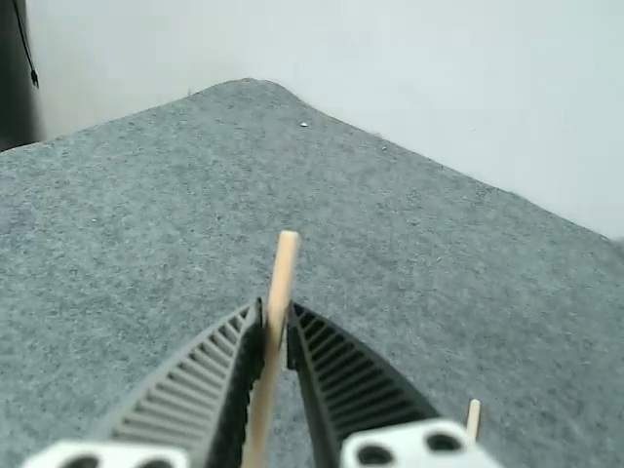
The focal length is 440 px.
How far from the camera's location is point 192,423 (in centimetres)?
8.1

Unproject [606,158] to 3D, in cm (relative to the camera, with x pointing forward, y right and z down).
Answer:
(41.0, 27.8, -6.7)

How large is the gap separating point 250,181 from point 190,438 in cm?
33.6

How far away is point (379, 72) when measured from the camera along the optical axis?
1.627 feet

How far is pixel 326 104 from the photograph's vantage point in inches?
21.64

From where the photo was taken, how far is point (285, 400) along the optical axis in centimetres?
25.2

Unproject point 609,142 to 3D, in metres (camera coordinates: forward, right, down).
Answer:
(0.403, 0.276, -0.080)

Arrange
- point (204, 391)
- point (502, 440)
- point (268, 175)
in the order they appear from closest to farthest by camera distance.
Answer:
point (204, 391)
point (502, 440)
point (268, 175)

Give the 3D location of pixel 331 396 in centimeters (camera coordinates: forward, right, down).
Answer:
(8.9, 0.5, 3.3)

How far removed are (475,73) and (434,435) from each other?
44.1 cm

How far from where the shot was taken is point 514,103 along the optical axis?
437 mm

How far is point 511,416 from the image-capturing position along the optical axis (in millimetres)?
274

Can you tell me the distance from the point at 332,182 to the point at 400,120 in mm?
143

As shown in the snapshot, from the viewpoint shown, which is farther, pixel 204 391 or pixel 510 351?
pixel 510 351

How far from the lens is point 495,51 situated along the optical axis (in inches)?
16.77

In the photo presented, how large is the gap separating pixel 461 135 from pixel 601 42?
145 mm

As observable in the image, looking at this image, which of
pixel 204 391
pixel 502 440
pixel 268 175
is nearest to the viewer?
pixel 204 391

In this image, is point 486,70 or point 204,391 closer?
point 204,391

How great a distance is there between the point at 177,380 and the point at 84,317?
21.6 cm

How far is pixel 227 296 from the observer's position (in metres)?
0.303

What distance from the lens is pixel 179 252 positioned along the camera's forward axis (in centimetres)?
32.7

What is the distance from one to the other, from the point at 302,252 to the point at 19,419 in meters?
0.205

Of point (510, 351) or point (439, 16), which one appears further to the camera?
point (439, 16)
